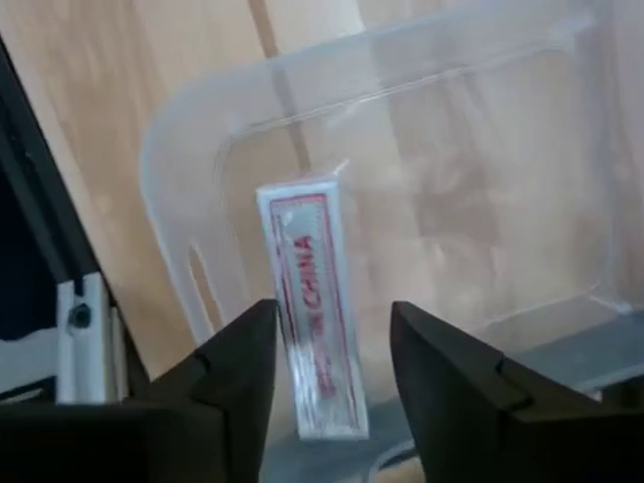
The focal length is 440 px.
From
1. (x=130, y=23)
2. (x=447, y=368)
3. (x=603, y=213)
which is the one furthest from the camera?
(x=603, y=213)

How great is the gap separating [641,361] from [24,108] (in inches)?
11.82

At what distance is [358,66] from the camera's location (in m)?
0.187

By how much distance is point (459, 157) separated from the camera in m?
0.201

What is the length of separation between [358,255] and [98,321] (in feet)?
0.382

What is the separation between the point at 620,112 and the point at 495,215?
7.4 cm

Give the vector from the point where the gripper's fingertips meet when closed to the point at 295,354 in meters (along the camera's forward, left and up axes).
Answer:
(0.003, 0.010, -0.011)

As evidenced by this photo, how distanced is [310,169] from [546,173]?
0.365ft

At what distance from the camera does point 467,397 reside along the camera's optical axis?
6.9cm

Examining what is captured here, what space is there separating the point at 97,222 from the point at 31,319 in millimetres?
55

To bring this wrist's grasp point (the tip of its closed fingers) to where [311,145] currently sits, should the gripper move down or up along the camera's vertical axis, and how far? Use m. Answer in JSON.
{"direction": "up", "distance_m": 0.061}

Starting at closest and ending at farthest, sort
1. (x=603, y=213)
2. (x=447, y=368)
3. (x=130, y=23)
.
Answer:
1. (x=447, y=368)
2. (x=130, y=23)
3. (x=603, y=213)

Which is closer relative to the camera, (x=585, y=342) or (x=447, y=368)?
(x=447, y=368)

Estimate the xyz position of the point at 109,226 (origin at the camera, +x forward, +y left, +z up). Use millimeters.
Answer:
(183, 92, 7)

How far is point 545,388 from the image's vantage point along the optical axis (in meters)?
0.066

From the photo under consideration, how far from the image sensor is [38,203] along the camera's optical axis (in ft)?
0.580

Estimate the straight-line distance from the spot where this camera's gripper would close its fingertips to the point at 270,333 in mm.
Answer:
24

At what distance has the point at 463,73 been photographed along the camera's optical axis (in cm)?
19.4

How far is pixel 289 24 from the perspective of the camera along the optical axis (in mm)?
179

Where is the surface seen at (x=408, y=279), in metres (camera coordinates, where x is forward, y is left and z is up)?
(0.209, -0.040, -0.018)

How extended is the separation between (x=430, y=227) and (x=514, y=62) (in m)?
0.081

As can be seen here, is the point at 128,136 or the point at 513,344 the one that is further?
the point at 513,344

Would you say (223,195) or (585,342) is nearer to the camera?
(223,195)

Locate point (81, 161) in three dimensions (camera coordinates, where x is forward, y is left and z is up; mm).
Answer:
(177, 101, 34)

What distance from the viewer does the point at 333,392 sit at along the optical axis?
0.116 metres

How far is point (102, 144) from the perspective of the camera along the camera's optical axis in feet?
0.579

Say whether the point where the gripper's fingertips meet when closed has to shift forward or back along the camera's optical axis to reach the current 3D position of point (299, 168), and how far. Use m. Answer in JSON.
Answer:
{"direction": "forward", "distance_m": 0.081}
